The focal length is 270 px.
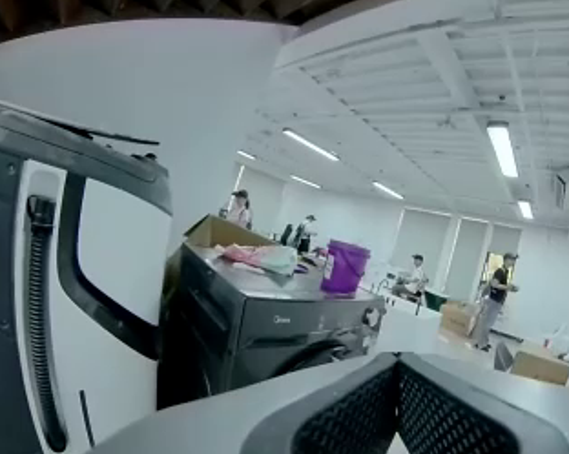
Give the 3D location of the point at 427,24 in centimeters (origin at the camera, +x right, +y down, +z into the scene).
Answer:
(74.5, -122.8, 125.4)

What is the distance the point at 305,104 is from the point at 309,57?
4.496 feet

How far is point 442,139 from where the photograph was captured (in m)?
2.904

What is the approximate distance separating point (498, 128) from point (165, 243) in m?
2.293

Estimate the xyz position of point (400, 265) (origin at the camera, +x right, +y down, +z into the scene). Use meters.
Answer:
(1.869, 0.658, 4.263)

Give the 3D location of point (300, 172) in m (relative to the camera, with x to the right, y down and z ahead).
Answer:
(0.252, -0.985, 5.042)

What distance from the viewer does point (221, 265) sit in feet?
2.905

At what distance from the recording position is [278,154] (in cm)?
502.2

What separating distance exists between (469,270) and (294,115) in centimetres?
365.3

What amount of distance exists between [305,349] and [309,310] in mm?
115

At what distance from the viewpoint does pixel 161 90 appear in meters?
1.647

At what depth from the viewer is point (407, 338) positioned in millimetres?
2916

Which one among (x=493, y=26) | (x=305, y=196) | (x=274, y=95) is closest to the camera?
(x=493, y=26)

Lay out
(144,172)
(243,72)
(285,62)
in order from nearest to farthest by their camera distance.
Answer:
(144,172) < (243,72) < (285,62)

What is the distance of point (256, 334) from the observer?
66.2cm

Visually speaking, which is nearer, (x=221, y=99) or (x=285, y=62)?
(x=221, y=99)

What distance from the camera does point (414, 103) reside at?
8.093 ft

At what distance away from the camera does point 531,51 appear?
1125 mm

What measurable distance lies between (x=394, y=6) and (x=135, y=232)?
65.74 inches

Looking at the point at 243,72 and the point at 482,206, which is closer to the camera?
the point at 243,72

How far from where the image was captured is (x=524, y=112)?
1.451 m

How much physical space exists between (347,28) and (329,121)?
2120 mm

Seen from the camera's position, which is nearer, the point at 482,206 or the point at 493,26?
the point at 493,26
